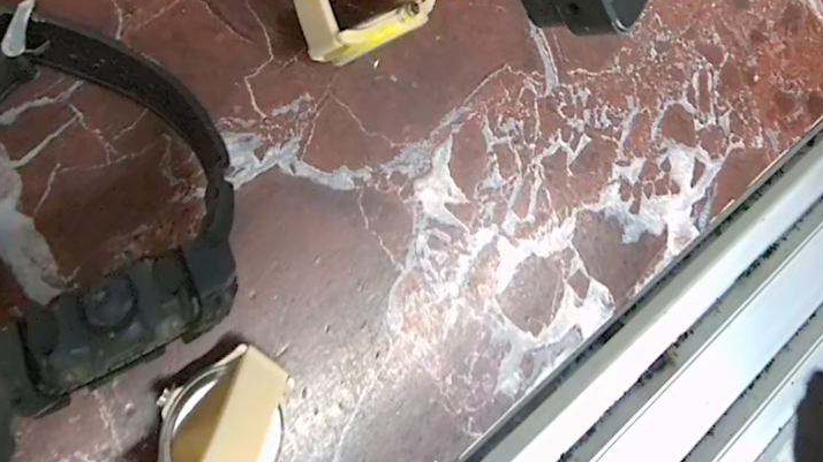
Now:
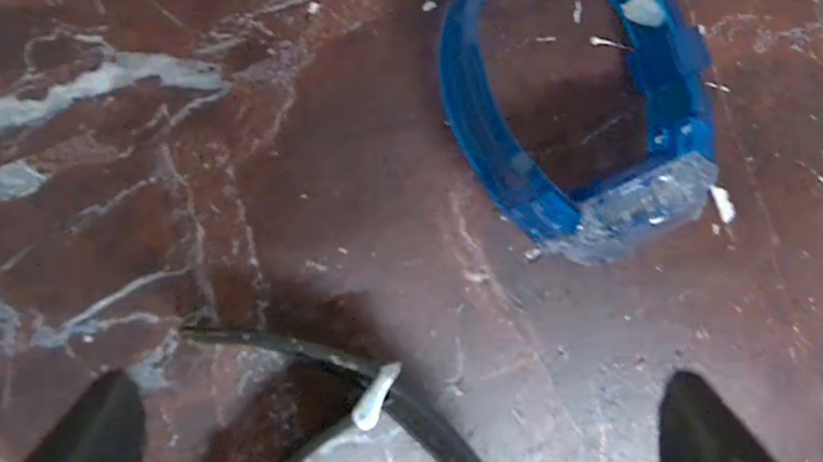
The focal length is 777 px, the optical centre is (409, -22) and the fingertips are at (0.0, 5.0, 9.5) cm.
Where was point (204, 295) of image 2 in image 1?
out of view
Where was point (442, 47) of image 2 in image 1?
out of view
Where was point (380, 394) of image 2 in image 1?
[23, 24]
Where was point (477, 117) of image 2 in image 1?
out of view
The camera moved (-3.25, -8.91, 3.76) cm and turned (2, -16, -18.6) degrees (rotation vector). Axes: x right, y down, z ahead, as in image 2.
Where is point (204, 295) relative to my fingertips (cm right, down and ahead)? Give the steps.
In image 1: out of view, so can't triangulate
Depth by eye ≈ 18.5 cm
Right of the camera ≈ -4.9 cm
Down from the camera ≈ 7.1 cm
From the fingertips = (right, down, depth) - fingertips = (-4.9, 7.1, 18.5) - (0.0, 5.0, 9.5) = (-4.9, 2.1, 9.0) cm
Between the fingers? no
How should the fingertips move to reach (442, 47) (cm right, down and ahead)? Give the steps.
In image 1: out of view, so can't triangulate
Depth by eye ≈ 19.7 cm
Right of the camera = (x - centre x) × depth / focal length = (442 - 409) × 19.7 / 777 = 0.8 cm
Down from the camera = (y - centre y) × depth / focal length = (47 - (-22)) × 19.7 / 777 = 1.7 cm
From the fingertips = (right, down, depth) - fingertips = (0.8, 1.7, 19.7) - (0.0, 5.0, 9.5) = (0.8, -3.3, 10.2) cm
Between the fingers? no
